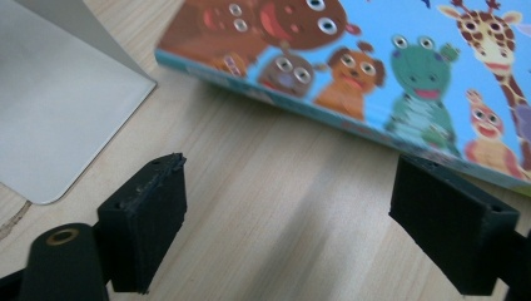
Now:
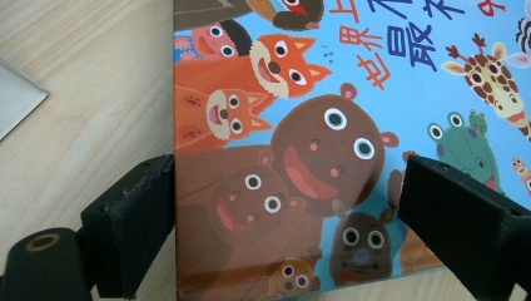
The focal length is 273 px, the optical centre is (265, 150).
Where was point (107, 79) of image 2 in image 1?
hidden
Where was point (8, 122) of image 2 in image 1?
[131, 105]
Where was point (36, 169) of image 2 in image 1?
[152, 141]
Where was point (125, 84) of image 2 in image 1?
hidden
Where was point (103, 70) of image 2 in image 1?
hidden
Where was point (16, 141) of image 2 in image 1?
[137, 119]
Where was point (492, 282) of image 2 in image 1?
on the gripper
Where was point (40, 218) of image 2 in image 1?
hidden
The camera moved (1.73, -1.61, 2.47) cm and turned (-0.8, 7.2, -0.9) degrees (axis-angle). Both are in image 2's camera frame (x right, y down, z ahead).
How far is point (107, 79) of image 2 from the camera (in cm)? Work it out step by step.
Match in image 1: hidden, so can't triangulate
Depth ≈ 13.1 cm
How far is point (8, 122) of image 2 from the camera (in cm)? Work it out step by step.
Match in image 1: (131, 105)
Lens distortion: small
Corrected for the turn = (131, 105) rotated by (0.8, -7.2, 0.9) degrees = (86, 95)
Disparity in x = 86 - 8 = 78 px
Pixels from centre = 86 - 265 = -179 px
Depth = (focal length * move right - pixels from centre * move ahead) / disparity = (273 * 1.73 - (-179) * 2.47) / 78 = (472.29 - (-442.13)) / 78 = 914.42 / 78 = 11.7 cm
